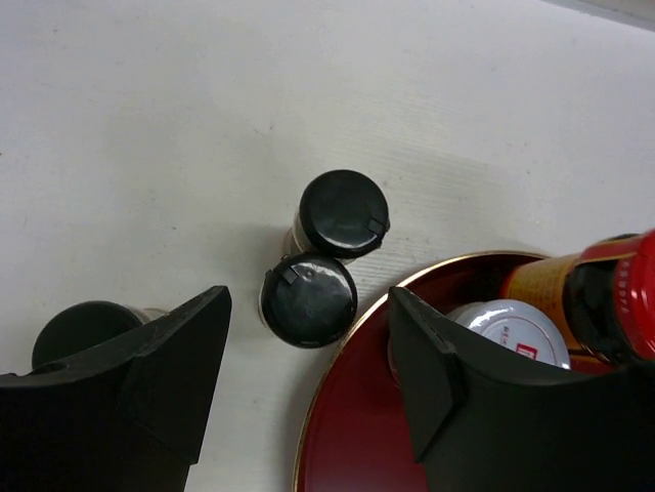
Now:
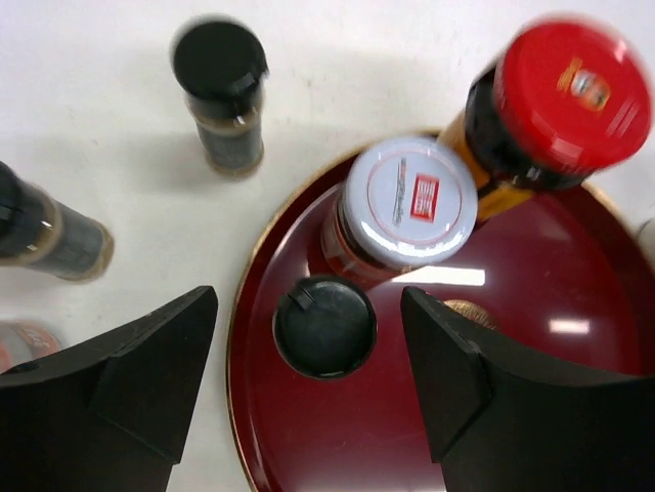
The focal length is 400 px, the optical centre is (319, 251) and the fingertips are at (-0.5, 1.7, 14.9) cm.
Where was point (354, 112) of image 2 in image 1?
[427, 218]
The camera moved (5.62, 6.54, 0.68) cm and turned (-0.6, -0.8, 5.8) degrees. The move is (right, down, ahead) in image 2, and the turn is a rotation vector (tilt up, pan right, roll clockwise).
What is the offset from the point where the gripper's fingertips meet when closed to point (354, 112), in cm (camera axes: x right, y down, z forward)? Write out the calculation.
In image 1: (427, 218)
Lens distortion: small
With the camera's turn undone = (427, 218) rotated by (0.6, 0.8, -5.8) degrees = (429, 203)
Shift in y = 203 - 112 = 91 px
Pixels from centre = 203 - 251 = -48 px
Depth = (focal length * move down - pixels from centre * move ahead) / shift = (400 * 6.54 - (-48) * 0.68) / 91 = (2616 - (-32.64)) / 91 = 2648.64 / 91 = 29.1 cm
Right of the camera = (x - centre x) * depth / focal length = (354 - 319) * 29.1 / 400 = 2.5 cm
Down from the camera = (y - centre y) * depth / focal length = (112 - 251) * 29.1 / 400 = -10.1 cm
From the fingertips = (right, down, depth) - fingertips = (2.5, -10.1, 29.1) - (-0.5, 1.7, 14.9) = (3.0, -11.8, 14.2) cm
Between the fingers? no
